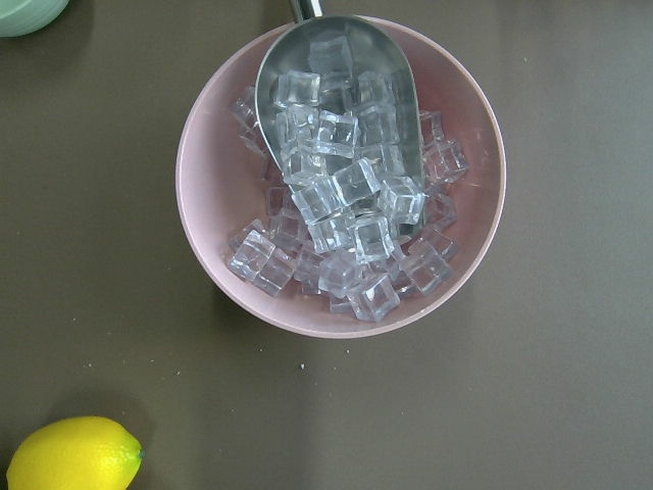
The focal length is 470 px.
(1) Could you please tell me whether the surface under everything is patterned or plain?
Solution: It is mostly plain, with a few small pale specks on it.
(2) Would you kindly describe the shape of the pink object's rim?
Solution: The rim is round, like a circle.
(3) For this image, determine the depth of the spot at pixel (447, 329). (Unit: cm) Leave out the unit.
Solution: 36.8
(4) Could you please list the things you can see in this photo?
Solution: Pink bowl, clear ice-like cubes, metal scoop, lemon, part of a pale green object, and a grey tabletop.
